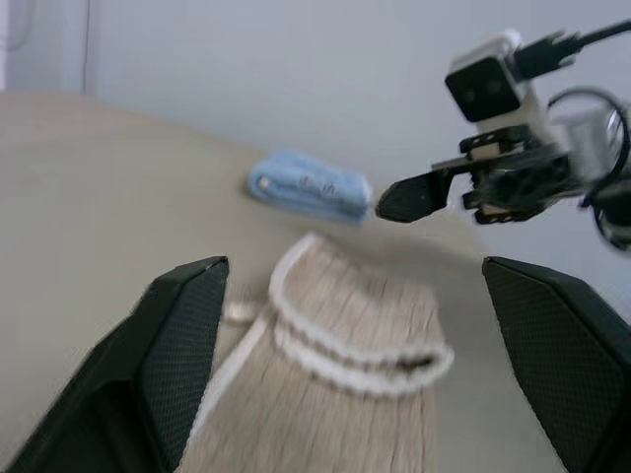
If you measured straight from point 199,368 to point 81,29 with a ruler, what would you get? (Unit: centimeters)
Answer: approx. 90.3 centimeters
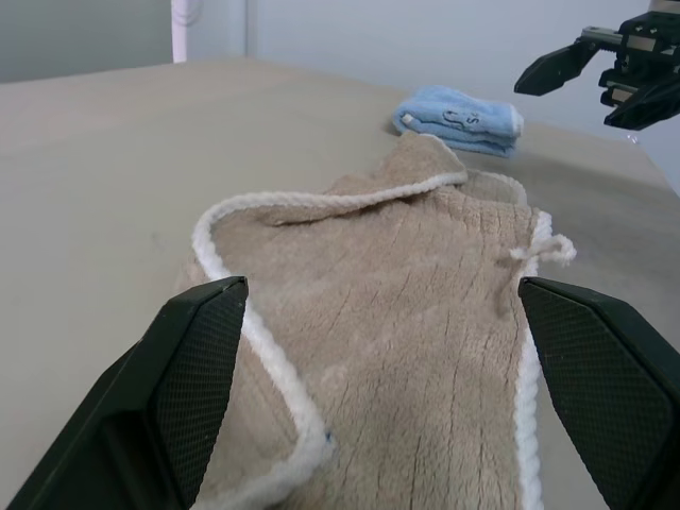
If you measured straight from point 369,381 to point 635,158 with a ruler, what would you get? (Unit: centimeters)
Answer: approx. 55.2 centimeters
